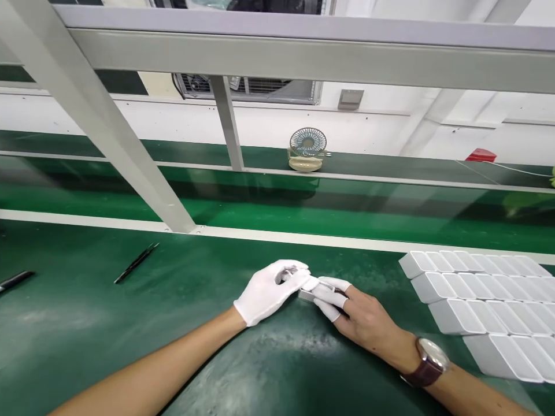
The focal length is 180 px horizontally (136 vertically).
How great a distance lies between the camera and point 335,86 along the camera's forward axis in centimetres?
161.8

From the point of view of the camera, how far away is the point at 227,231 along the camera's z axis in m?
0.51

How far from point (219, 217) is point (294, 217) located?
22.4cm

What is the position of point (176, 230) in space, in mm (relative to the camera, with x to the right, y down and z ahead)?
(-256, 76, 484)

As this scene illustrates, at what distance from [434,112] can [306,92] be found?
3.936 feet

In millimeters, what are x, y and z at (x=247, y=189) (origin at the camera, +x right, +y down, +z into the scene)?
(-149, -123, 942)

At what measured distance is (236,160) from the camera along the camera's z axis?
2.539 feet

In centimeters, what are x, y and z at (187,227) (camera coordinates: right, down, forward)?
(-23.4, 6.8, 49.7)

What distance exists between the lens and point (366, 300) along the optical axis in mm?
262

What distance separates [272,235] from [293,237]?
6.3 centimetres

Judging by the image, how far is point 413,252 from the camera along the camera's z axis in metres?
0.37

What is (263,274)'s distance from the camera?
12.01 inches

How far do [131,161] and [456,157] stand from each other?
2.74 metres

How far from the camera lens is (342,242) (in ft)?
1.53

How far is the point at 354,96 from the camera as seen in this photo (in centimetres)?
164.3

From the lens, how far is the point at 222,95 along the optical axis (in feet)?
1.85

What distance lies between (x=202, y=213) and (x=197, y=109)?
87.32 inches
